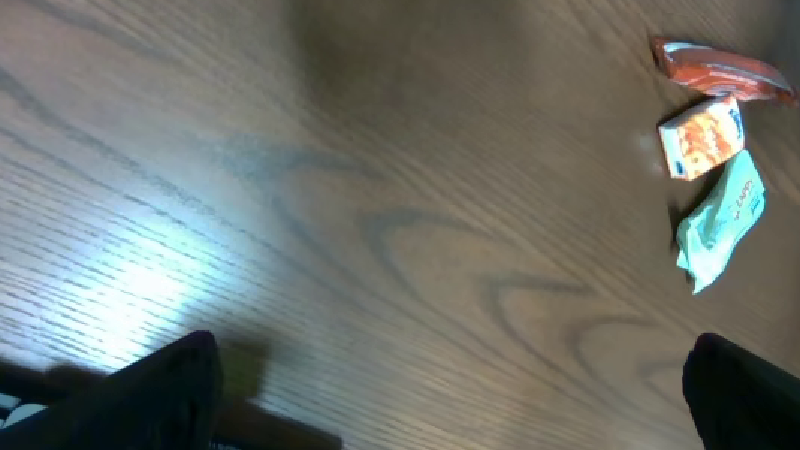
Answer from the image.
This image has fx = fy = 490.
What gripper opening do I need for the crinkled red packet at x=722, y=74 in cm?
Answer: Just about 3.8 centimetres.
Estimate the actual length of the mint-green pack at x=725, y=216. (Unit: cm)
Answer: 11.1 centimetres end to end.
The mint-green pack at x=725, y=216 — how wide is it in reality in cm?
Answer: Looks like 5.0 centimetres.
Distance of the mint-green pack at x=725, y=216 relative to the crinkled red packet at x=722, y=74 in cm?
Answer: Close to 13.2 centimetres.
